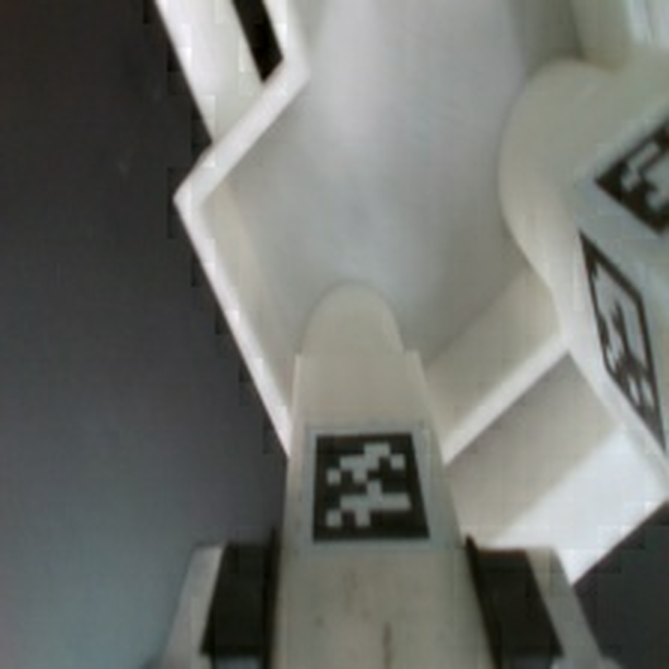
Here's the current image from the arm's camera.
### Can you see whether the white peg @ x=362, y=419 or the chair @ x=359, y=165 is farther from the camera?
Farther: the chair

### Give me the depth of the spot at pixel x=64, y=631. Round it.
Looks like 17 cm.

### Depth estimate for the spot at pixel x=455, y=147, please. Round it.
Depth: 14 cm.

